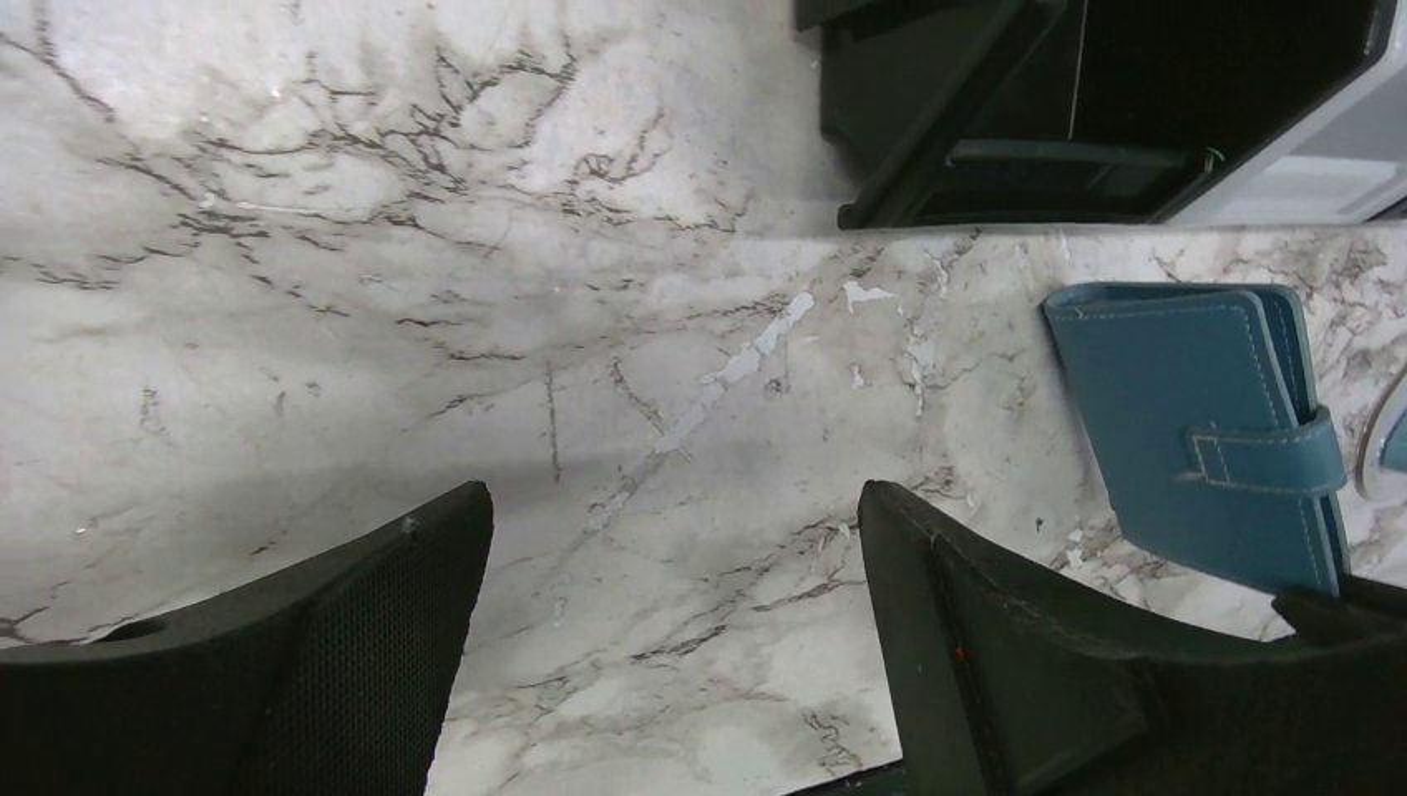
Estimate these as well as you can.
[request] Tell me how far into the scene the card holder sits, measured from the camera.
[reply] about 0.21 m
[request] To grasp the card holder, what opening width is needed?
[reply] about 0.08 m
